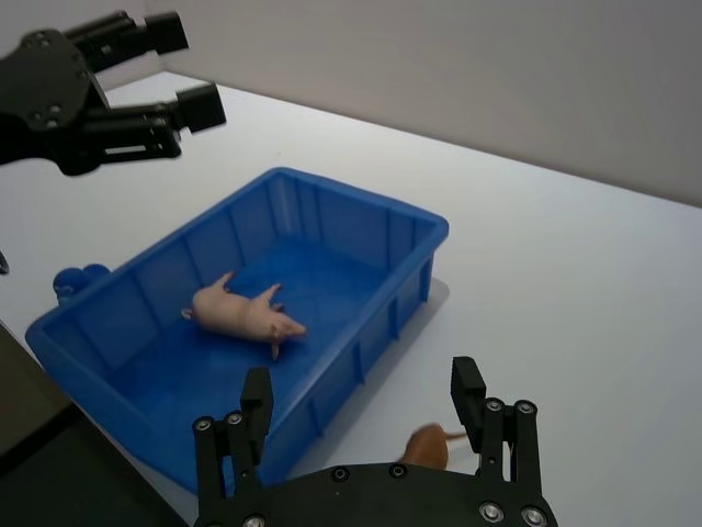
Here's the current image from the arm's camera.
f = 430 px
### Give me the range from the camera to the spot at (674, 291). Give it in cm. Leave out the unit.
36

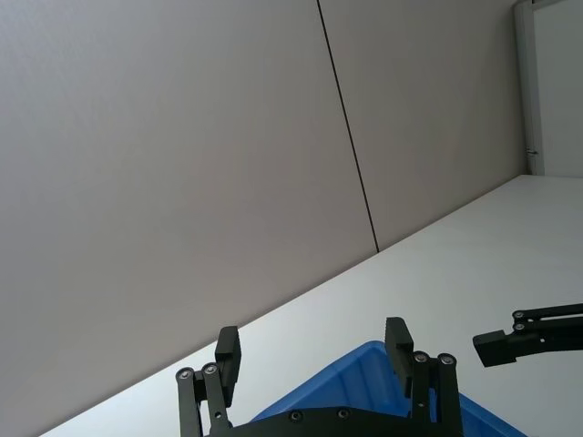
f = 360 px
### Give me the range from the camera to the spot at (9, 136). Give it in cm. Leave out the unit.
40

